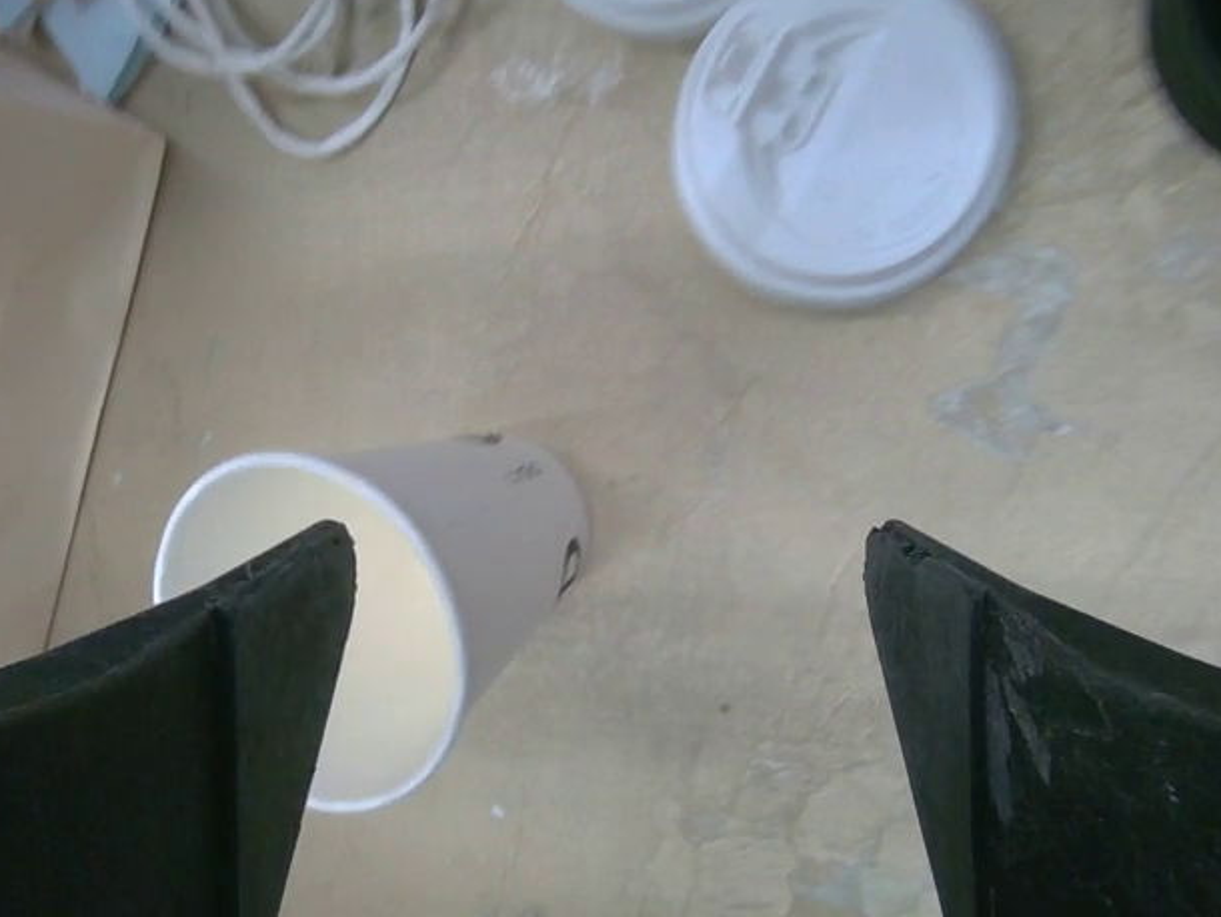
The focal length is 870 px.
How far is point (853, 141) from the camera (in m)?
0.224
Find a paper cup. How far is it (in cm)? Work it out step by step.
Pixel: (463, 517)
Endpoints: (300, 453), (479, 694)
Apparent size = √((479 − 300)² + (694 − 453)²) = 300 px
Actual size ≈ 6.8 cm
Distance from the camera = focal length × actual size ÷ apparent size = 870 × 6.8 ÷ 300 = 19.7 cm
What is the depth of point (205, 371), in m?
0.339
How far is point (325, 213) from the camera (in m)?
0.308
